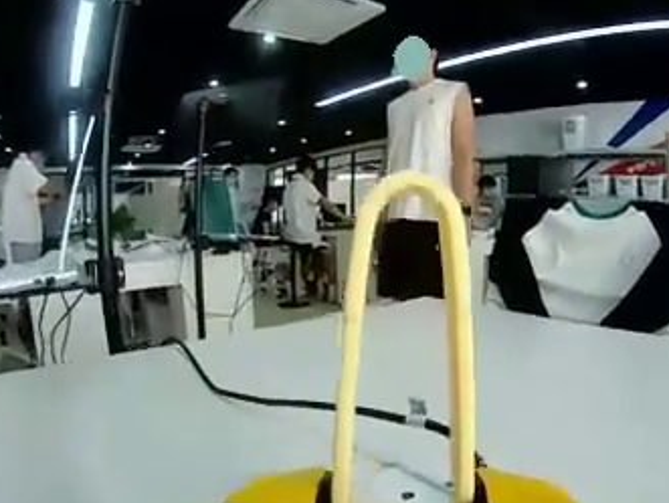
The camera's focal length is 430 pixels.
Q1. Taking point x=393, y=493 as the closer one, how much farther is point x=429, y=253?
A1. My estimate is 1.49 metres.

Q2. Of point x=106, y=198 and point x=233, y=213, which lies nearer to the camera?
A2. Point x=106, y=198 sits closer.

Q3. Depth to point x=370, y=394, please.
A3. Roughly 0.45 metres.

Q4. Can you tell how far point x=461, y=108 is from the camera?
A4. Its depth is about 1.72 metres.

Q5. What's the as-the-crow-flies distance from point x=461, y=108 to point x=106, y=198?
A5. About 1.49 metres apart.

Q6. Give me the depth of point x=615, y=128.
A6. Roughly 4.09 metres.

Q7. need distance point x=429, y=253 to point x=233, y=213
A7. It's about 0.84 metres.

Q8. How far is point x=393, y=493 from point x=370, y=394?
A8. ~0.19 metres

